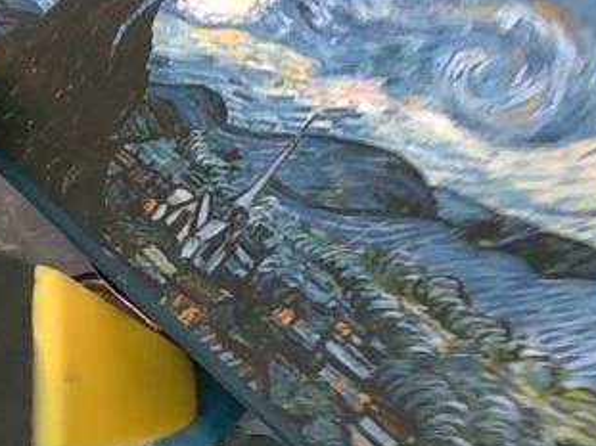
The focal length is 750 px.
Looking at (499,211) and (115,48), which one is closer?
(499,211)

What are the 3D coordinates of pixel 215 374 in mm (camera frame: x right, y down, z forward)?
(-14, 25, 124)

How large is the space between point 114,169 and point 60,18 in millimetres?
45

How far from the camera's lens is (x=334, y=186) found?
0.132 meters

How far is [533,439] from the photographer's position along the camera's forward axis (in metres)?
0.105

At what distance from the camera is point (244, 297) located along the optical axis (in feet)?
0.421

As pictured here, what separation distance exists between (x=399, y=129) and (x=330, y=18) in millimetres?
30

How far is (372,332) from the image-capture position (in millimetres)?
120

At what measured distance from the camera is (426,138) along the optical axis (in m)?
0.131

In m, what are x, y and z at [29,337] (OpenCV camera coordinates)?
(-0.044, 0.019, 0.124)

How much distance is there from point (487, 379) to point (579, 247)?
1.01 inches

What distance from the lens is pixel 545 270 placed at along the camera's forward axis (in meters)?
0.117

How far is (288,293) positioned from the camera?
0.127 m

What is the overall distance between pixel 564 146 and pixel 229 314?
0.063 meters

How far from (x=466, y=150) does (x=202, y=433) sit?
0.078 meters

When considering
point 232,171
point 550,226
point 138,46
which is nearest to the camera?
point 550,226

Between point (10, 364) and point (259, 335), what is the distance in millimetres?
41

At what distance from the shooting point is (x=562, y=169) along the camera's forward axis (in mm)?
122

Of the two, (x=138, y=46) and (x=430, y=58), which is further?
(x=138, y=46)

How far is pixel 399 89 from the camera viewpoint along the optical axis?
13.7 cm

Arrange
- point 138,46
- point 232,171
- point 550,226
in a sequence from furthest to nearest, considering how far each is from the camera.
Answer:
point 138,46 > point 232,171 > point 550,226

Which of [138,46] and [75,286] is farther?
[138,46]

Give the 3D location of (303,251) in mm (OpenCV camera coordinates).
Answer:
(1, 5, 129)
